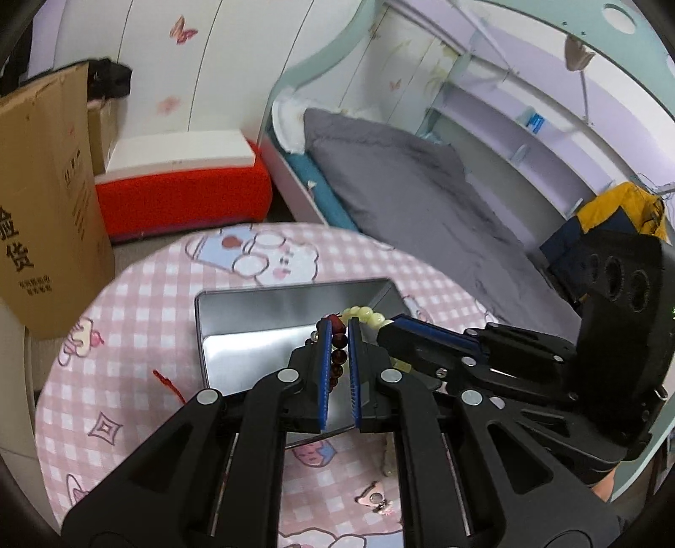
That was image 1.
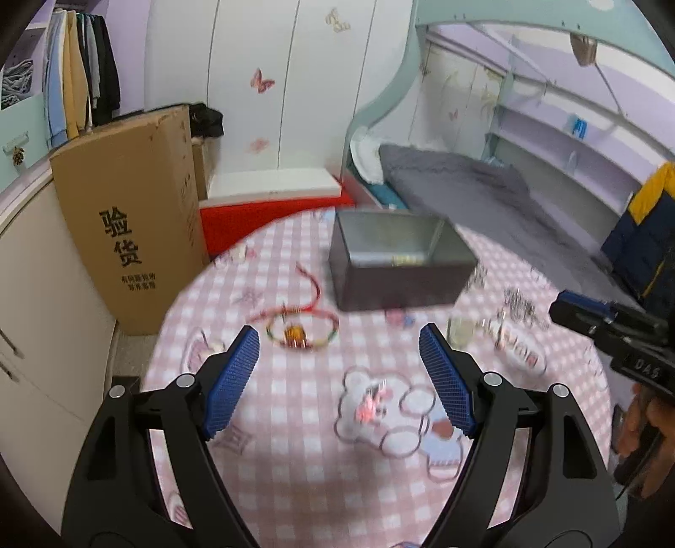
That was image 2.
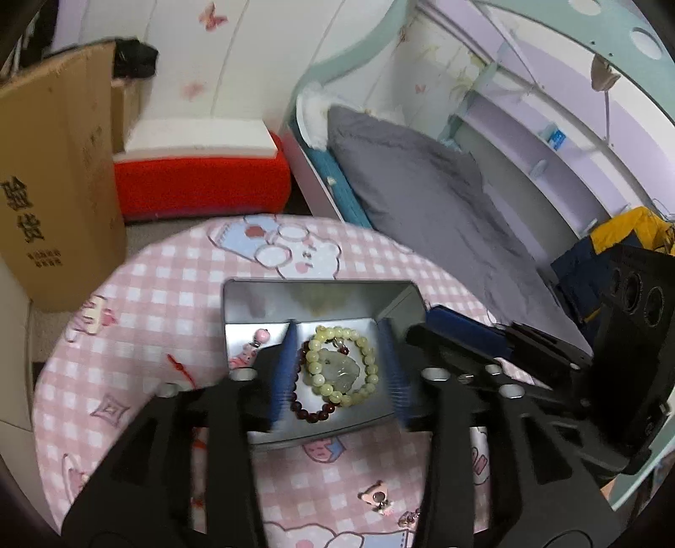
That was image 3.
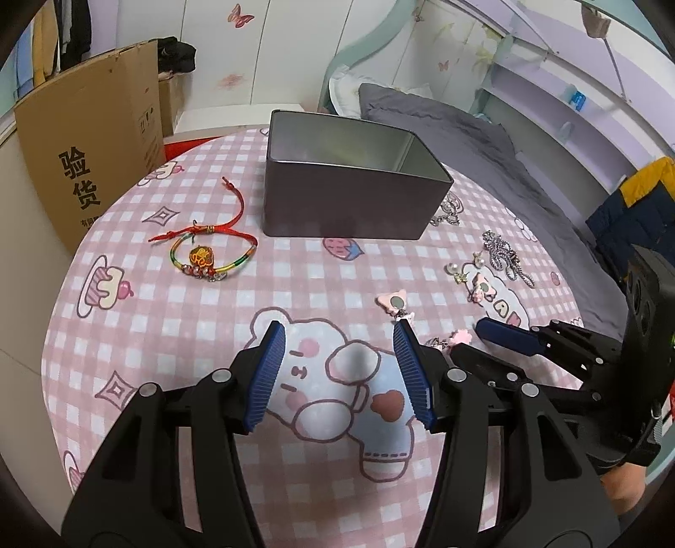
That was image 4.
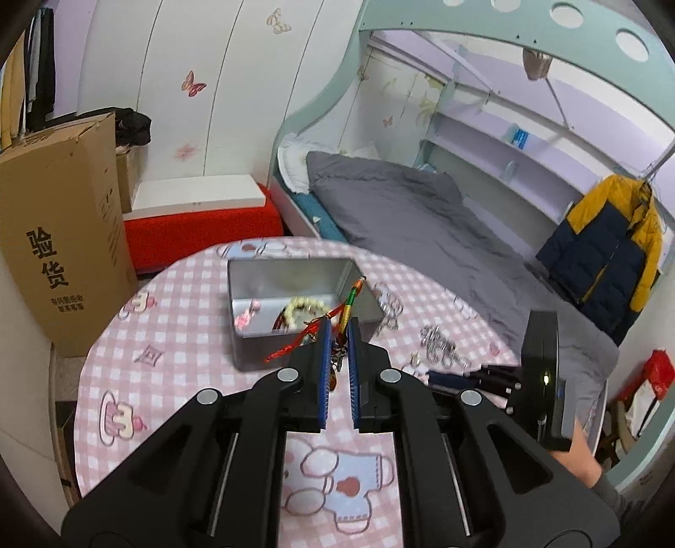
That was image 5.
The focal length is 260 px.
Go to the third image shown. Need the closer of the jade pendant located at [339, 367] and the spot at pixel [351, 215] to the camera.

the jade pendant located at [339, 367]

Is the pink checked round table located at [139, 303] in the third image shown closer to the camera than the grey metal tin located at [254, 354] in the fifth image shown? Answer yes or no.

yes

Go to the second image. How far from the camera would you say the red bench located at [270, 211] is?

around 112.8 centimeters

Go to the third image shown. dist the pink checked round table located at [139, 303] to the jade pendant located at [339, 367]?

around 16.7 centimeters

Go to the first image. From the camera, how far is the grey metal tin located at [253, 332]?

around 19.5 centimeters

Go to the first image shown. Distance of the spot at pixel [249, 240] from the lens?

around 25.6 centimeters

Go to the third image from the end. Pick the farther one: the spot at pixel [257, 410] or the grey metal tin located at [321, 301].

the grey metal tin located at [321, 301]

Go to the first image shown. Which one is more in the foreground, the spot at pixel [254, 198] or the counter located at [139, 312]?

the counter located at [139, 312]

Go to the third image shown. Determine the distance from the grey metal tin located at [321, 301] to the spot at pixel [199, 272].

around 10.9 centimeters

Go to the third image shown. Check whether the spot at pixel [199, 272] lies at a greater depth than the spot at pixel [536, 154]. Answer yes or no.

no

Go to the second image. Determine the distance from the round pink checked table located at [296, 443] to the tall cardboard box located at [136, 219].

around 76.2 centimeters

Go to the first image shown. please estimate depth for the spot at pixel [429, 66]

around 126.8 centimeters

